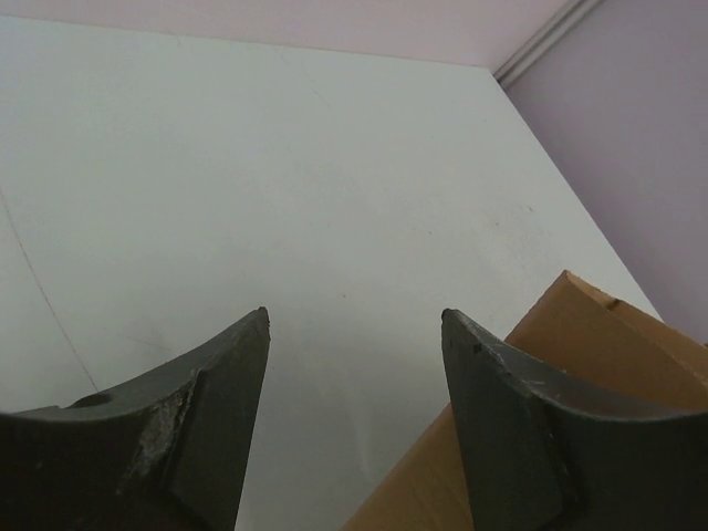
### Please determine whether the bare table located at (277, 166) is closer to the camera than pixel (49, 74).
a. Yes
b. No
b

